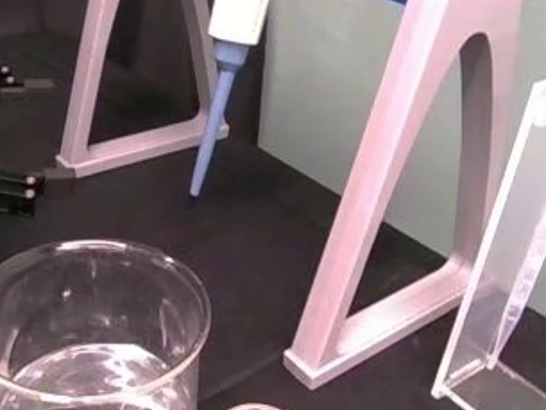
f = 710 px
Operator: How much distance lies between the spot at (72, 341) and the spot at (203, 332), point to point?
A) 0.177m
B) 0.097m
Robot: B) 0.097m
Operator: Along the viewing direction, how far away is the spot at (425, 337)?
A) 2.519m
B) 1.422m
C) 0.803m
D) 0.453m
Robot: D) 0.453m
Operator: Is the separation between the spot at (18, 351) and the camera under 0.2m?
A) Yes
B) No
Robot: B) No
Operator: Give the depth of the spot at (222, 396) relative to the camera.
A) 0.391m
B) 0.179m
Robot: A) 0.391m
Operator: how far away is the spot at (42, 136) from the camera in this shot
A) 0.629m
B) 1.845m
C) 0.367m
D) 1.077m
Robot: A) 0.629m
